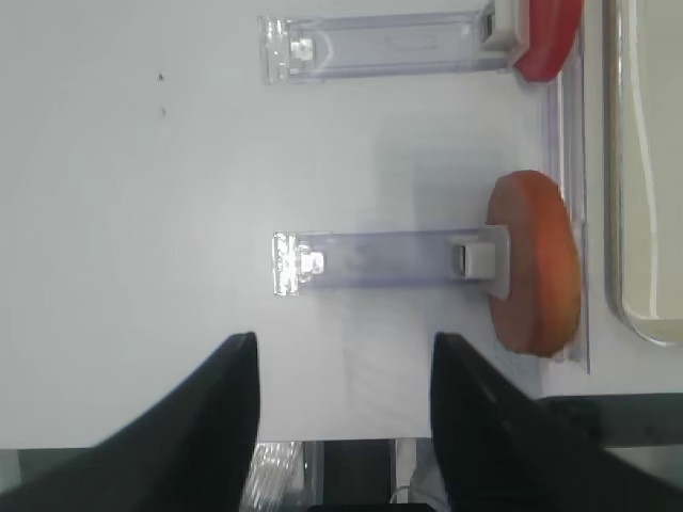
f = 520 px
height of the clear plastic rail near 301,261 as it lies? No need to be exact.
5 centimetres.
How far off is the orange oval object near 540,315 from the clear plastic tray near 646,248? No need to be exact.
13 centimetres.
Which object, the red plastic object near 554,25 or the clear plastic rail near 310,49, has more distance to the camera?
The clear plastic rail.
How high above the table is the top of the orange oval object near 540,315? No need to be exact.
10 centimetres.
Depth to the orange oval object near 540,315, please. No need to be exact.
23 centimetres.
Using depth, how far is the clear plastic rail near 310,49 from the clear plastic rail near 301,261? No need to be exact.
13 centimetres.
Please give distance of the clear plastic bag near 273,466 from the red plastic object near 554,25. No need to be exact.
29 centimetres.
